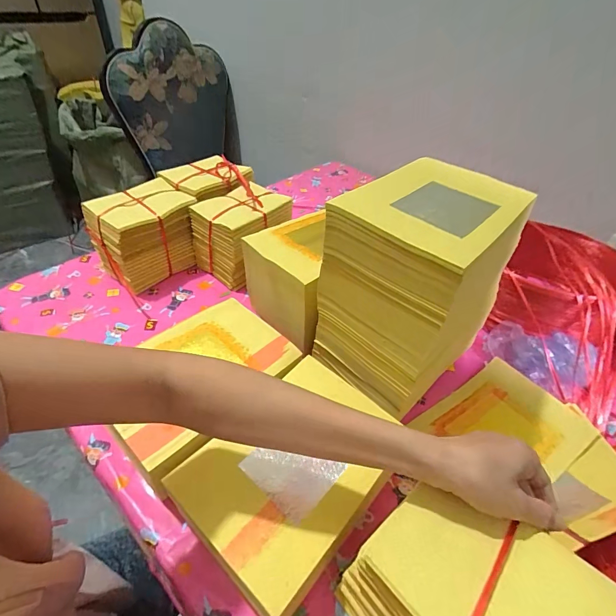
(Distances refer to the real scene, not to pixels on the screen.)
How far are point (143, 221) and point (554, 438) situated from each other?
719mm

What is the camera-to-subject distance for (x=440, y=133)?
1175 mm

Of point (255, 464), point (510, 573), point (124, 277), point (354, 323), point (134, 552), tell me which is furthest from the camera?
point (124, 277)

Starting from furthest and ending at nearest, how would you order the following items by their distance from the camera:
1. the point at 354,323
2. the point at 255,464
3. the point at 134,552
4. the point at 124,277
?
the point at 124,277 → the point at 134,552 → the point at 354,323 → the point at 255,464

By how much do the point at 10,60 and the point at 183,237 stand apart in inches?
78.46

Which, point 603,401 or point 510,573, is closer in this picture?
point 510,573

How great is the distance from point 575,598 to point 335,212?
0.368 m

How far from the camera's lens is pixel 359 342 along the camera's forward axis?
463 millimetres

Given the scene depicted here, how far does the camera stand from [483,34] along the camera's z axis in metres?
0.491

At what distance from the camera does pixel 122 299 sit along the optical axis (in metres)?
0.675

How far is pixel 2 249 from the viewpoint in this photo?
6.138 feet

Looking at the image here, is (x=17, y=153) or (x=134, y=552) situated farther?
(x=17, y=153)

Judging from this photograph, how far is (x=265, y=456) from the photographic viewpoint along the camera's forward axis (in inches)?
15.43

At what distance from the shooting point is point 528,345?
566 millimetres

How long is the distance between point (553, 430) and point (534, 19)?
22.42 inches

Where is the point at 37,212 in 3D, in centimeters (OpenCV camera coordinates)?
(-141.5, -50.0, 187.5)

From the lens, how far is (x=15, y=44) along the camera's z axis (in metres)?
1.873

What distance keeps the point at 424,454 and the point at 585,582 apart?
143 mm

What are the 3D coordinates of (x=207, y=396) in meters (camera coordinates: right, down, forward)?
(-0.080, 0.071, 0.289)

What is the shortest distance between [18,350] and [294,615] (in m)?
0.353

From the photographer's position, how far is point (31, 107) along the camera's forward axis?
6.486 feet

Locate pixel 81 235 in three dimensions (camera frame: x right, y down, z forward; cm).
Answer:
(-128.8, -41.3, 204.2)

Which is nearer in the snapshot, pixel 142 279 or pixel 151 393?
pixel 151 393
